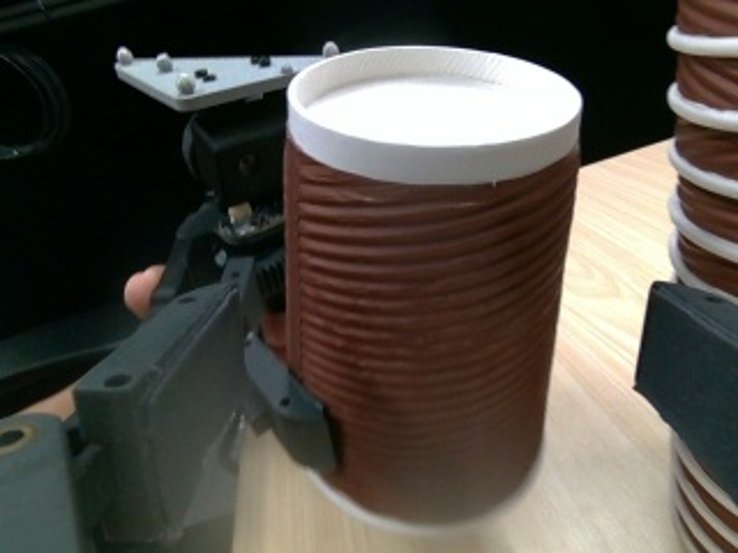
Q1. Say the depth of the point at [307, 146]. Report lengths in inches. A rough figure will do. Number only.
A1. 4

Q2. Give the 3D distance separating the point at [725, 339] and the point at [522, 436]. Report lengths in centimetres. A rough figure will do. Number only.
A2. 6

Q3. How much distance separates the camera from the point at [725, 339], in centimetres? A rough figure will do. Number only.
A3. 7

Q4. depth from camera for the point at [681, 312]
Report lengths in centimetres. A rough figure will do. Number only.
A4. 8

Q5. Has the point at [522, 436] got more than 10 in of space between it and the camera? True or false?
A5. False

